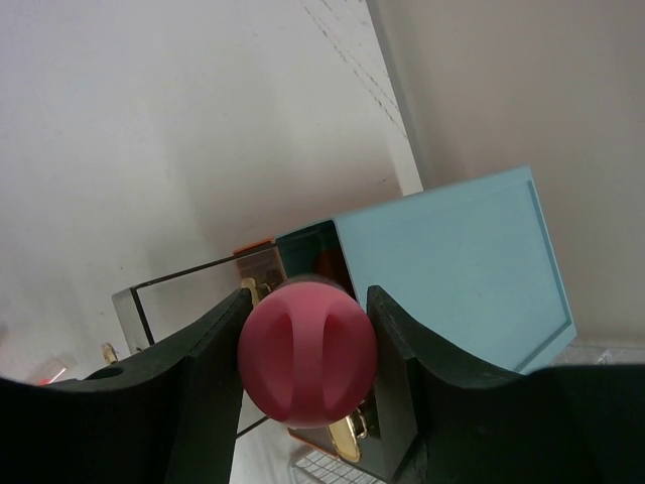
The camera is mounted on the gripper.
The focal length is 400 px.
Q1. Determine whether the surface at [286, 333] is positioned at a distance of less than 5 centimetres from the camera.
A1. no

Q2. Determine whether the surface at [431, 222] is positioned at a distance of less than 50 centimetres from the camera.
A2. yes

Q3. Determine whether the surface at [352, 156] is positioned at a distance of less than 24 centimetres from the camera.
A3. no

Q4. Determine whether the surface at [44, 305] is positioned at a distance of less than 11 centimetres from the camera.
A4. no

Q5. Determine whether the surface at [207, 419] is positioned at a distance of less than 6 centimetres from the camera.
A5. no

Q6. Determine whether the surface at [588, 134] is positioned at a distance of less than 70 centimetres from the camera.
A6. yes

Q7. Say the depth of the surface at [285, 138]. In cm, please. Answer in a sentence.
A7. The z-distance from the camera to the surface at [285, 138] is 38.2 centimetres.

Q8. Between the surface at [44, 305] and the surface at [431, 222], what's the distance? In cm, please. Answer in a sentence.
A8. distance from the surface at [44, 305] to the surface at [431, 222] is roughly 25.7 centimetres

